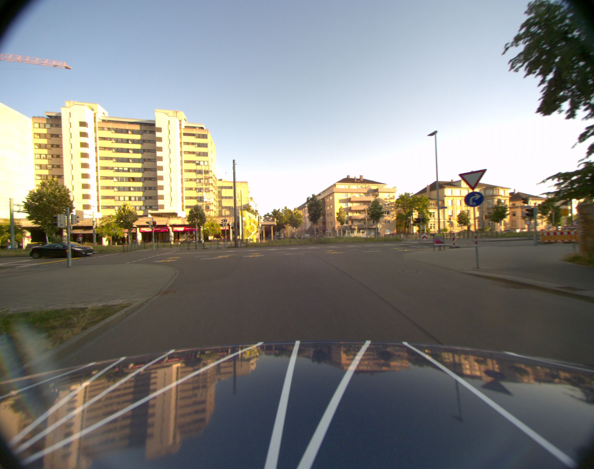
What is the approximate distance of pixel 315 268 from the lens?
964 centimetres

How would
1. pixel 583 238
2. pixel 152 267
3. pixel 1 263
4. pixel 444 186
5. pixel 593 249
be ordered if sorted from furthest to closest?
pixel 444 186, pixel 1 263, pixel 152 267, pixel 583 238, pixel 593 249

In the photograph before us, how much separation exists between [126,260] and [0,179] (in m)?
66.0

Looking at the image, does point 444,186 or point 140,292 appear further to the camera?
point 444,186

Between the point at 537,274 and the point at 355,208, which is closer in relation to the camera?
the point at 537,274

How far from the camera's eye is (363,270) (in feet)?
29.4

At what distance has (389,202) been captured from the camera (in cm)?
6481

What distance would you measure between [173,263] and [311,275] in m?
9.82

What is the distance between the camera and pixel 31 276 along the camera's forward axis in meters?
9.69

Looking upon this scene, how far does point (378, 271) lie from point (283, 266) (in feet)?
14.6

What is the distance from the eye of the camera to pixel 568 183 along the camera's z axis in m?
8.02

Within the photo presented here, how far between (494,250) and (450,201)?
2745 inches

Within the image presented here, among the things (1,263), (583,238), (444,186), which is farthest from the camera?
(444,186)

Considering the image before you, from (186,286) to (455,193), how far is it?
289 ft

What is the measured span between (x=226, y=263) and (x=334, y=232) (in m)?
55.8

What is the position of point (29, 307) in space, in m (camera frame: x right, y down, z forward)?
(-6.96, 1.84, 5.40)

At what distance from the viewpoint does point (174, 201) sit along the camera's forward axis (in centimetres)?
6018

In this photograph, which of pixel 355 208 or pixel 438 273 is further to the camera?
pixel 355 208

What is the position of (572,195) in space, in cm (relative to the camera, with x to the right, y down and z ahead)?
(1040, -156, 792)

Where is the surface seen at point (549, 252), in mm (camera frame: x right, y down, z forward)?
(14771, 917, 12250)

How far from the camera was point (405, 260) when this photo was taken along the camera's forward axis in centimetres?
1178

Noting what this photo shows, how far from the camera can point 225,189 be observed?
239 feet

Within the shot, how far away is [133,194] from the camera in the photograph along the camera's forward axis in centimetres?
6016
